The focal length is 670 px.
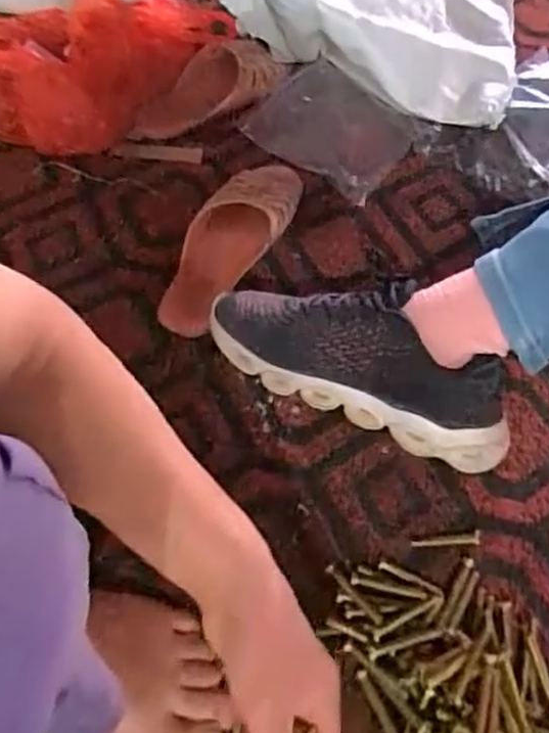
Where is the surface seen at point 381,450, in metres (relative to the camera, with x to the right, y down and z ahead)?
(0.093, 0.063, 0.593)

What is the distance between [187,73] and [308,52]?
0.147 metres

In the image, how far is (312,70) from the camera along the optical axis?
28.75 inches

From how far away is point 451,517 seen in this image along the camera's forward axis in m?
0.573

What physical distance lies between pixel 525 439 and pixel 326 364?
0.190 m

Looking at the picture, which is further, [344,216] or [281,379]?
[344,216]

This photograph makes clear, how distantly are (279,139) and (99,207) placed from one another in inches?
8.37

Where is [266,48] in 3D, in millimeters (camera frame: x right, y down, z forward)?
(-12, -381, 741)

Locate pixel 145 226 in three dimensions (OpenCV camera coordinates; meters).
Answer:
(-0.135, -0.152, 0.707)

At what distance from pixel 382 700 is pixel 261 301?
0.288m

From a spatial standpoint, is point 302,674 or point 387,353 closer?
point 302,674

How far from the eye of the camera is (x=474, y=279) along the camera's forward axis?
52.0 cm

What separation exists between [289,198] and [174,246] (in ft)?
0.436

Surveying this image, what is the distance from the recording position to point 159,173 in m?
0.722

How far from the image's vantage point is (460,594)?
537mm

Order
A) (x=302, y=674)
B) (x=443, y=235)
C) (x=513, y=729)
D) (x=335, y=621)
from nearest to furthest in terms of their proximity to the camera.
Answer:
(x=302, y=674), (x=513, y=729), (x=335, y=621), (x=443, y=235)

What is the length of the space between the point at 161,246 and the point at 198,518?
0.356m

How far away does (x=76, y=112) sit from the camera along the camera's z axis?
683mm

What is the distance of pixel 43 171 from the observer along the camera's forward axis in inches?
28.08

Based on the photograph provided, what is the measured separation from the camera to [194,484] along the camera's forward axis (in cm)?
42.6

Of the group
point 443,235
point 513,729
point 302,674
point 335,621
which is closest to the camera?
point 302,674

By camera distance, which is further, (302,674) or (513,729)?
(513,729)

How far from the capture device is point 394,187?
0.704 meters
